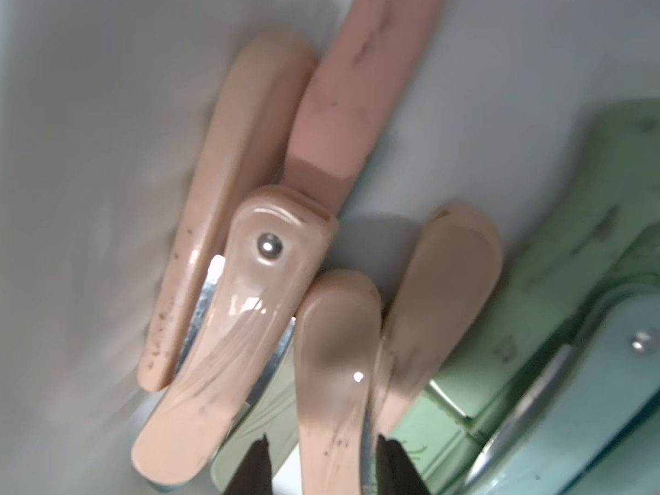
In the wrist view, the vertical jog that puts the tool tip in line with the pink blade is 3 inches up.
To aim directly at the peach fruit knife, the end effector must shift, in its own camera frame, up.
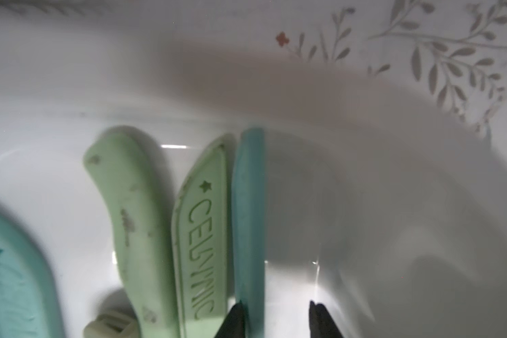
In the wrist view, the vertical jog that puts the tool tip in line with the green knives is 2 inches up.
